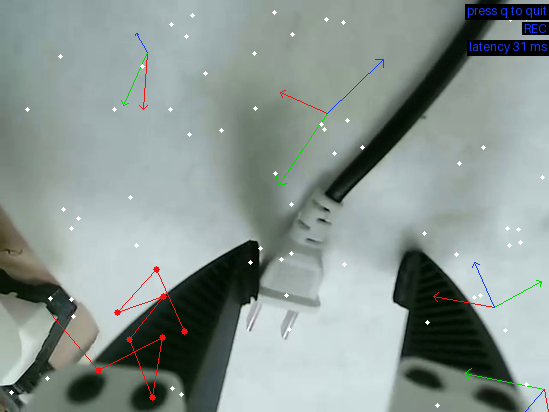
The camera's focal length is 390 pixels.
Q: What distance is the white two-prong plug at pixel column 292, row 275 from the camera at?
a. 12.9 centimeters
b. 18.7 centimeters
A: a
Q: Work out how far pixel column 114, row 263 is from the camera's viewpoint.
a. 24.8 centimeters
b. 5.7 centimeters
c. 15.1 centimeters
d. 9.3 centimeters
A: c
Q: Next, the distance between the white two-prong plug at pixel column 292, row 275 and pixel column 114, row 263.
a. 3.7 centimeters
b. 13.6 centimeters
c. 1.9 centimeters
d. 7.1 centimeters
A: d
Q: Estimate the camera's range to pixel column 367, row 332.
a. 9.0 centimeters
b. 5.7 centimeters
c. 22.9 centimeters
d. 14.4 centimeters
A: d
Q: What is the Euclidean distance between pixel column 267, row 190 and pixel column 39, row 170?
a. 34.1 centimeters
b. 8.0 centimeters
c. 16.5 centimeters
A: b
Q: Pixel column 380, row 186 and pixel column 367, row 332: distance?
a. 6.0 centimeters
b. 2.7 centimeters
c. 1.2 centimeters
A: a
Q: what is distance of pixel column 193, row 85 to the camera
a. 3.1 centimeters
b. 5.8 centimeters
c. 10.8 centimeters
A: c
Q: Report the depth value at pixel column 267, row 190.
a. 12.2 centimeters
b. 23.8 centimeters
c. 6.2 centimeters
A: a
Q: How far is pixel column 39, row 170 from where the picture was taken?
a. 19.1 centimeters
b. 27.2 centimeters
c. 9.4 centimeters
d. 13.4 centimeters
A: d
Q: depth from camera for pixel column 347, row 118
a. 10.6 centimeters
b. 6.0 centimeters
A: a
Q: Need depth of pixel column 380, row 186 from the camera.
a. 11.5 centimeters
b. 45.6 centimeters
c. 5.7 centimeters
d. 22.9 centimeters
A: a
